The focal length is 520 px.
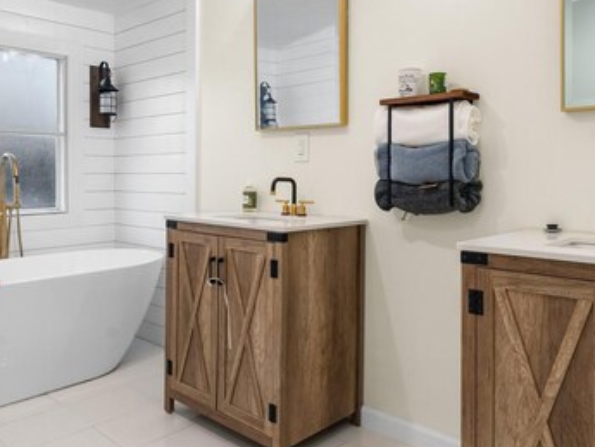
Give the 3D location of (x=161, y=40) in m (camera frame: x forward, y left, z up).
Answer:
(3.85, 1.00, 1.36)

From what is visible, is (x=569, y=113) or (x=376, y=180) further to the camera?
(x=376, y=180)

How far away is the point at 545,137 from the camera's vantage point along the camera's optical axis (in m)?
1.84

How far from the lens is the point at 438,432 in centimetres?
226

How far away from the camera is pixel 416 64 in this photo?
7.24 feet

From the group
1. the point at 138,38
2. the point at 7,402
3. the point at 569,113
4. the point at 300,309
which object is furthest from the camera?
the point at 138,38

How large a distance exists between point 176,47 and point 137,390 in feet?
7.40

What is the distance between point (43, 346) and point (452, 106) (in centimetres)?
252

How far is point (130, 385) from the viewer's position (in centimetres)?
322

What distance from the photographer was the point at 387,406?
2.45 metres

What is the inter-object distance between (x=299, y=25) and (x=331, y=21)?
242 millimetres

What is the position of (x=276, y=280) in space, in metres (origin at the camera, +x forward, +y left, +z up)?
(2.14, 0.08, -0.22)

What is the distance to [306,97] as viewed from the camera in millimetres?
2693

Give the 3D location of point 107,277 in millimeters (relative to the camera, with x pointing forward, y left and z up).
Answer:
(3195, 1093, -298)

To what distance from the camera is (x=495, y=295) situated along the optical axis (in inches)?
58.4

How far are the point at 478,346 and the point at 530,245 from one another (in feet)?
1.09

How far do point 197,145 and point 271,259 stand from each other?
1.60 meters

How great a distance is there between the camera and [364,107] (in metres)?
2.43

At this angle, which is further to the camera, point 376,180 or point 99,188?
point 99,188

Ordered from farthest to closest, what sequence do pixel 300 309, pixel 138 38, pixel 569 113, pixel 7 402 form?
pixel 138 38, pixel 7 402, pixel 300 309, pixel 569 113

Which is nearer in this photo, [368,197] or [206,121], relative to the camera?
[368,197]

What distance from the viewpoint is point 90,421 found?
276cm

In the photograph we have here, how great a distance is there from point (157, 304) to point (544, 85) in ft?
10.1
